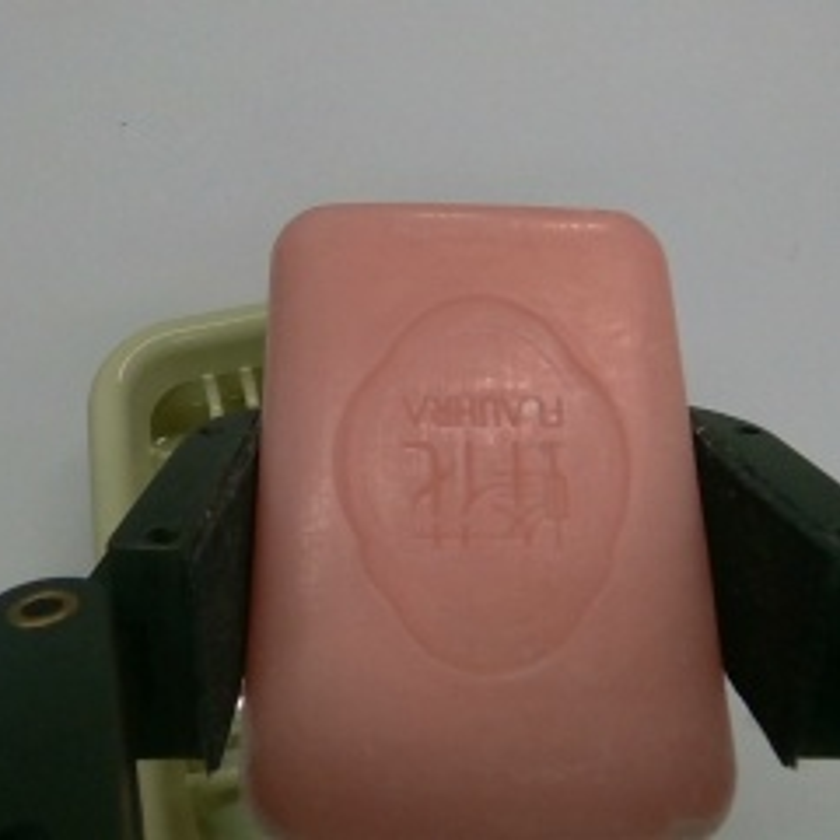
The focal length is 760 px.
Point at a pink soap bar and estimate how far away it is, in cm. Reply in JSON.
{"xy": [484, 680], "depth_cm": 7.5}
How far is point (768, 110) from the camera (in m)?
0.25
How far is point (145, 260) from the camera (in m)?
0.22
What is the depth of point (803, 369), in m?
0.20
